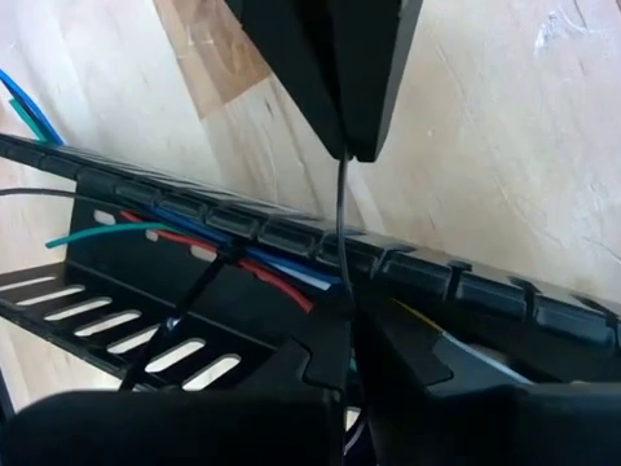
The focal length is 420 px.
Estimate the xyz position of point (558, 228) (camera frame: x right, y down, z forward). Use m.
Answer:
(0.064, -0.001, 0.105)

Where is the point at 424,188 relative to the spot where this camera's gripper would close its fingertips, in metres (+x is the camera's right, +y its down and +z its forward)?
(0.019, -0.031, 0.008)

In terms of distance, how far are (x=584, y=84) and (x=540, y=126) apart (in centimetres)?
1.3

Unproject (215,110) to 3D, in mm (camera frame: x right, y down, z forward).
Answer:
(-32, -42, 143)

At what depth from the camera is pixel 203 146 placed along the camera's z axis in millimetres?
146

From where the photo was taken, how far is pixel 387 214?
0.398 ft

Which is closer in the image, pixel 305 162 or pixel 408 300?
pixel 408 300

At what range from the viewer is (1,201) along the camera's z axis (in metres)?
0.188

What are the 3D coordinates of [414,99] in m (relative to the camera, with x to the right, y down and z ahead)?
(0.029, -0.038, 0.117)

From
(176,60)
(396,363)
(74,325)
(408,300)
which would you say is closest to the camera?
(396,363)

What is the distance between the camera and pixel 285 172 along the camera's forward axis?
135 mm

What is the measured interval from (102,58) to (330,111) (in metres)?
0.128

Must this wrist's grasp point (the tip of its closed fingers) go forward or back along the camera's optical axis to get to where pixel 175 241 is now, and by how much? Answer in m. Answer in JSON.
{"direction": "forward", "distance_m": 0.034}

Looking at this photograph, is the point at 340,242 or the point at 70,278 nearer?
the point at 340,242

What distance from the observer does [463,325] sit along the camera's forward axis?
0.288 ft

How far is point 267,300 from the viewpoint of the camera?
134 millimetres

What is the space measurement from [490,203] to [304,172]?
0.182ft

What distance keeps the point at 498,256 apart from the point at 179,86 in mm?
120

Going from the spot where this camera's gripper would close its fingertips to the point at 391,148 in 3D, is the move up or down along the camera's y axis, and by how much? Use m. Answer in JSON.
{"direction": "up", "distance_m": 0.043}

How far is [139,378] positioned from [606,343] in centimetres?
11.2

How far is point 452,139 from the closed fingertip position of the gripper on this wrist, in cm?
5.2

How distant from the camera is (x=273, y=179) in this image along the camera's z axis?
13.6cm

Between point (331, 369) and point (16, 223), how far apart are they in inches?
7.17

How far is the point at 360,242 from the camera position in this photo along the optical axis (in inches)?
3.88

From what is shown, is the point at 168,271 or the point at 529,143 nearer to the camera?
the point at 529,143

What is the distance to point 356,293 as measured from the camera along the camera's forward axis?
0.095 m

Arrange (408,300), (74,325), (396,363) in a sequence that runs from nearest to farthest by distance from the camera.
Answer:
(396,363), (408,300), (74,325)
